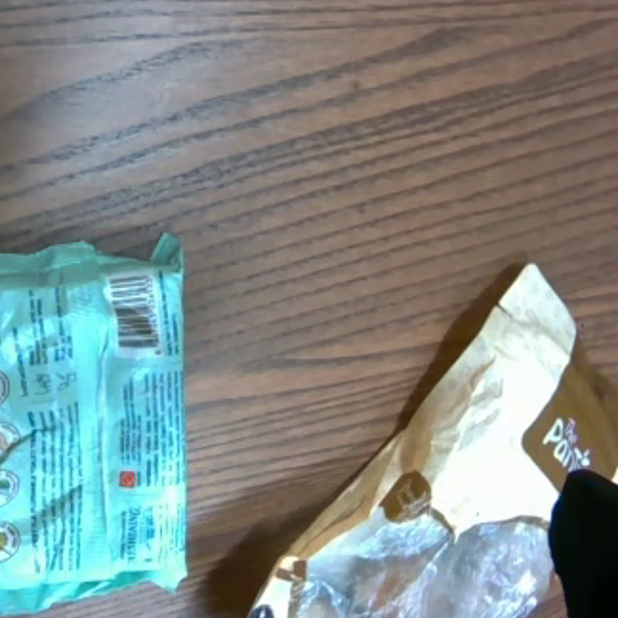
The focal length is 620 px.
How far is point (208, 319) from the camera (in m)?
0.23
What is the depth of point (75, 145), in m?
0.20
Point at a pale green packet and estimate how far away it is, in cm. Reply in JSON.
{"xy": [61, 317], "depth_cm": 19.2}
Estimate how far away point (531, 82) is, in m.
0.25
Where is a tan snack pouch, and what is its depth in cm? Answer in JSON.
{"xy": [426, 550], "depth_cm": 25.8}
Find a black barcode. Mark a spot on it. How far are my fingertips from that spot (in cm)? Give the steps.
Where the fingertips would meet: pixel (227, 501), depth ≈ 9.5 cm
Black barcode: pixel (132, 296), depth ≈ 20.1 cm
Ahead = object depth - fingertip depth = 20.1 - 9.5 = 10.6 cm
Right of the fingertips ≈ -3.2 cm
Down from the fingertips ≈ -2.9 cm
Distance = sqrt(ahead^2 + right^2 + down^2) = sqrt(10.6^2 + (-3.2)^2 + (-2.9)^2) = 11.4 cm
